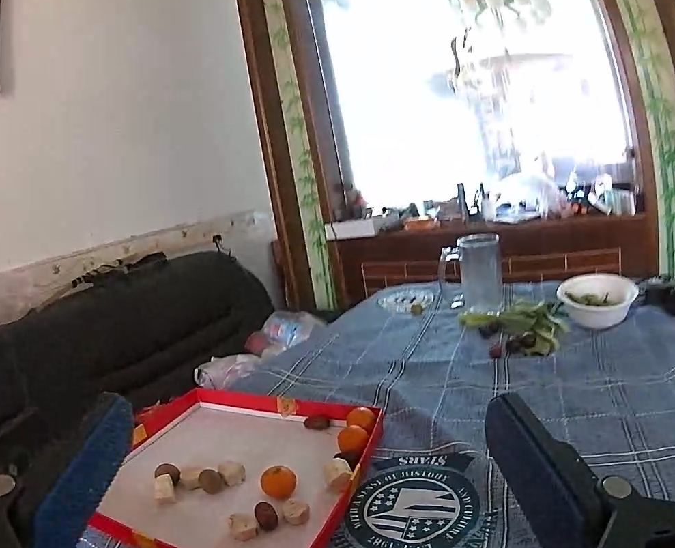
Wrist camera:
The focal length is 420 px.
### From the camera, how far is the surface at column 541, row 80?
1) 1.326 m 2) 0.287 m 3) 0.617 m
1)

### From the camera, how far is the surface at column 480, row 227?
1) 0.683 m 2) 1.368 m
2)

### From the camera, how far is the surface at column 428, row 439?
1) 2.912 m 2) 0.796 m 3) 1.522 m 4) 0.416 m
4)

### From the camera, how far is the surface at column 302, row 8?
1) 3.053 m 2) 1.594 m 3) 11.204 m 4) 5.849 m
2)

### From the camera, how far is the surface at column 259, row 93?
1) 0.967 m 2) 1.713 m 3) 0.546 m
2)

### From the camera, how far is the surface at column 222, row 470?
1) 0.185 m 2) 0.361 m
2)

